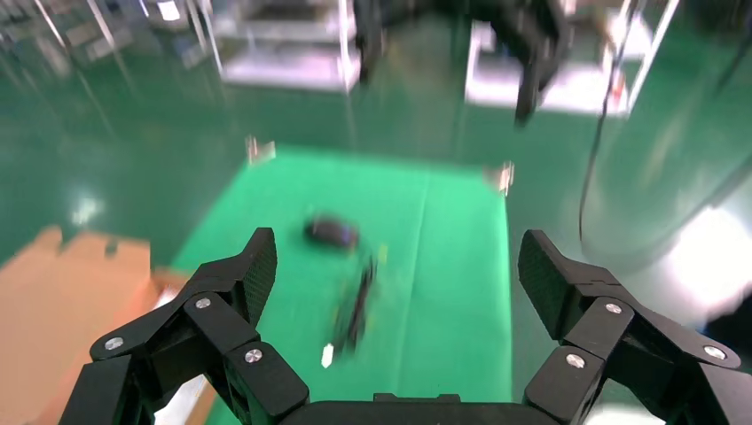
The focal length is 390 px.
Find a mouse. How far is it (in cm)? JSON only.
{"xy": [331, 232], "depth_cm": 60.3}
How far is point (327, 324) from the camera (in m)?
0.538
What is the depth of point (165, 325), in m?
0.101
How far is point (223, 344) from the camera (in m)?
0.090
